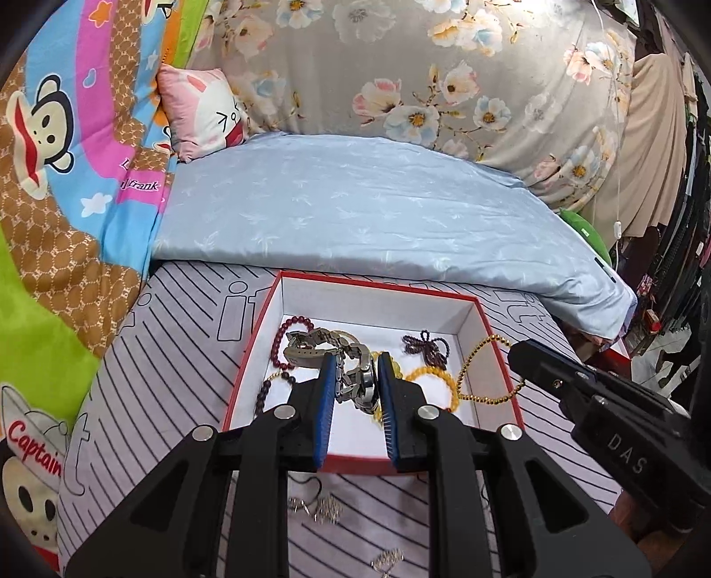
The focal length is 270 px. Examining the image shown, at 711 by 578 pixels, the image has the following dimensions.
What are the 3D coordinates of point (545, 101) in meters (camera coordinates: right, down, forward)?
(0.802, -0.790, 0.735)

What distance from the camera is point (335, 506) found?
0.17 m

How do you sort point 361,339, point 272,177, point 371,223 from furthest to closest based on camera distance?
point 272,177 > point 371,223 > point 361,339

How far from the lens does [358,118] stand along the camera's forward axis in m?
0.93

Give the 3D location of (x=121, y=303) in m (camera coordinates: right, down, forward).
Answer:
(-0.329, 0.020, 0.279)

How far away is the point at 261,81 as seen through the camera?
76.5cm

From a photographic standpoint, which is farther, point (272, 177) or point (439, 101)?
point (439, 101)

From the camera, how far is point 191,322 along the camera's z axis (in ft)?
0.93

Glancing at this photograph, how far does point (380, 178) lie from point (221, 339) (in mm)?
587

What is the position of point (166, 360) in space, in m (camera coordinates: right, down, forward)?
(-0.205, 0.077, 0.237)

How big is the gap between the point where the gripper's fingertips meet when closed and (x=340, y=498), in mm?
142

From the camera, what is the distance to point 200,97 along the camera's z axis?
0.58 meters

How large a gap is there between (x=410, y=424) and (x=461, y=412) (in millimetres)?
215

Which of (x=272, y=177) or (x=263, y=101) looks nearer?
(x=272, y=177)

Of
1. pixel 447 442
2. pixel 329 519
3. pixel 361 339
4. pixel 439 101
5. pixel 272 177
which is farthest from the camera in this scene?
pixel 439 101

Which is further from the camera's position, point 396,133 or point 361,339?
point 396,133

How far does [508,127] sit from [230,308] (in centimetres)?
121.7

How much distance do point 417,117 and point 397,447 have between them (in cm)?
114.1

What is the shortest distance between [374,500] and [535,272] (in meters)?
0.48

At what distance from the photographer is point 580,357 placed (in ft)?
1.69

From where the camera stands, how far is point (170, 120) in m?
0.56

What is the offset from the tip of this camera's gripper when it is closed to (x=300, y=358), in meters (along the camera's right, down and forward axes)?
(-0.027, 0.000, 0.000)

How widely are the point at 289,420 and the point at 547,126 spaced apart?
4.357 ft

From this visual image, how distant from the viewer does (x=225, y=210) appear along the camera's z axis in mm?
427

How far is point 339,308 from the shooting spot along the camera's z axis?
31.3cm

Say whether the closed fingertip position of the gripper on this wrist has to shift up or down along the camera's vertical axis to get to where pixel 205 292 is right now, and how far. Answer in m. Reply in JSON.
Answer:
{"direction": "up", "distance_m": 0.030}

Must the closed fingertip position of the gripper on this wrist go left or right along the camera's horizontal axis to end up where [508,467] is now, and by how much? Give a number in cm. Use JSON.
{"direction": "right", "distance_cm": 3.9}
